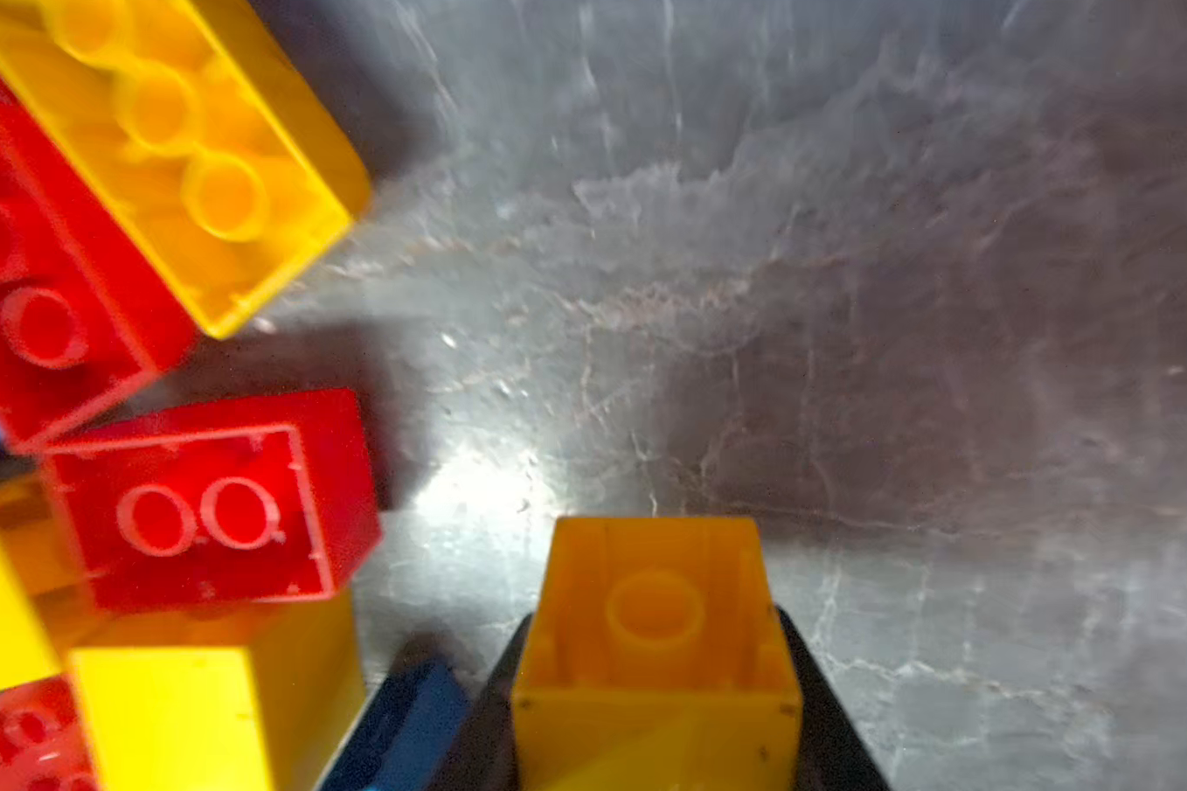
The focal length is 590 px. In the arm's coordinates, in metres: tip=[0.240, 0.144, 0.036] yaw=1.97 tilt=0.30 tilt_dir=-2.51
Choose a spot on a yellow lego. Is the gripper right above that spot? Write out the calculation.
Yellow lego: at (657, 691)
Where the gripper would land: (648, 654)
Error right in the picture ≈ 0.002 m
Error up in the picture ≈ 0.013 m, after correcting for the viewing angle (in raw pixels, the point is below the landing spot)
Picture right, in the arm's axes = (cos(yaw), sin(yaw)) = (cos(1.97), sin(1.97)) = (-0.389, 0.921)
Picture up, in the arm's axes = (-sin(yaw), cos(yaw)) = (-0.921, -0.389)
Move = error right × picture right + error up × picture up = 0.002 × (-0.389, 0.921) + 0.013 × (-0.921, -0.389) = (-0.013, -0.003) m
Goal = tip + move = (0.240, 0.144) + (-0.013, -0.003) = (0.227, 0.141) m
Distance to move = √((-0.013)² + (-0.003)²) = 0.013 m
Lined up (within 0.02 m)? 0.013 < 0.02, so yes
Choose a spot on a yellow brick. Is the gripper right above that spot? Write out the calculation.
Yellow brick: at (220, 698)
Where the gripper would land: (648, 654)
Error right in the picture ≈ -0.075 m
Error up in the picture ≈ -0.012 m
Picture right, in the arm's axes = (cos(yaw), sin(yaw)) = (cos(1.97), sin(1.97)) = (-0.389, 0.921)
Picture up, in the arm's axes = (-sin(yaw), cos(yaw)) = (-0.921, -0.389)
Move = error right × picture right + error up × picture up = -0.075 × (-0.389, 0.921) + (-0.012) × (-0.921, -0.389) = (0.040, -0.064) m
Goal = tip + move = (0.240, 0.144) + (0.040, -0.064) = (0.280, 0.080) m
Distance to move = √(0.040² + (-0.064)²) = 0.075 m
Lined up (within 0.02 m)? 0.075 ≥ 0.02, so no
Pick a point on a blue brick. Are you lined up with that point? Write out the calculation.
Blue brick: at (419, 706)
Where the gripper would land: (648, 654)
Error right in the picture ≈ -0.049 m
Error up in the picture ≈ -0.028 m
Picture right, in the arm's axes = (cos(yaw), sin(yaw)) = (cos(1.97), sin(1.97)) = (-0.389, 0.921)
Picture up, in the arm's axes = (-sin(yaw), cos(yaw)) = (-0.921, -0.389)
Move = error right × picture right + error up × picture up = -0.049 × (-0.389, 0.921) + (-0.028) × (-0.921, -0.389) = (0.045, -0.034) m
Goal = tip + move = (0.240, 0.144) + (0.045, -0.034) = (0.285, 0.110) m
Distance to move = √(0.045² + (-0.034)²) = 0.056 m
Lined up (within 0.02 m)? 0.056 ≥ 0.02, so no
